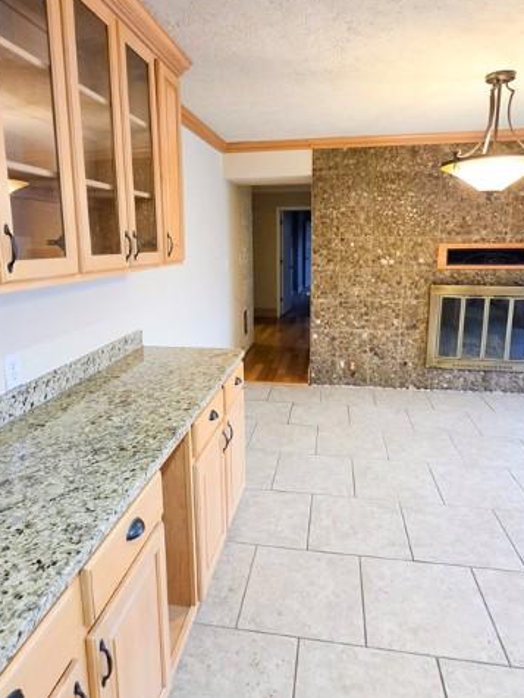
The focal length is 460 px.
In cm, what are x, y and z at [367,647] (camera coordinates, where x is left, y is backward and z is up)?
(-40, -181, -111)

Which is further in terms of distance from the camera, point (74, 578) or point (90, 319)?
point (90, 319)

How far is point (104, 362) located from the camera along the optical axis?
7.12ft

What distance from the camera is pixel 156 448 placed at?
1.36 metres

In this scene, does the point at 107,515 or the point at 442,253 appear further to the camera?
the point at 442,253

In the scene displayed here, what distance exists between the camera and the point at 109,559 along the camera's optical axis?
1.07 meters

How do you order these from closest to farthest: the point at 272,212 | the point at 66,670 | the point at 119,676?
1. the point at 66,670
2. the point at 119,676
3. the point at 272,212

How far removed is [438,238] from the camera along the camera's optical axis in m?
4.21

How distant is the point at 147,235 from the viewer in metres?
1.92

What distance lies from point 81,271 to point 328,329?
3.39m

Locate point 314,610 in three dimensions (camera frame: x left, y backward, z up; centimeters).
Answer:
(-22, -198, -107)

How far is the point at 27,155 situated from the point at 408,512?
248 centimetres

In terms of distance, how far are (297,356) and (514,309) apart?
98.1 inches

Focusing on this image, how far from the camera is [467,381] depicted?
4465 mm

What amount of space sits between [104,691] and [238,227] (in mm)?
4498

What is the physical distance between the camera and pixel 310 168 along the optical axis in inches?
167

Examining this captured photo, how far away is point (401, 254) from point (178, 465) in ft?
10.9

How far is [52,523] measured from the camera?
101 cm

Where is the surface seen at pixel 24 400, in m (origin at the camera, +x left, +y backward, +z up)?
(0.84, -1.63, -0.17)

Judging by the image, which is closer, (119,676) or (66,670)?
(66,670)

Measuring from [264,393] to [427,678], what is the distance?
9.62ft

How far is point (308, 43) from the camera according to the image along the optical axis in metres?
2.04

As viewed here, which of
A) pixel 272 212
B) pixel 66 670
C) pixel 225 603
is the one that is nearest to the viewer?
pixel 66 670
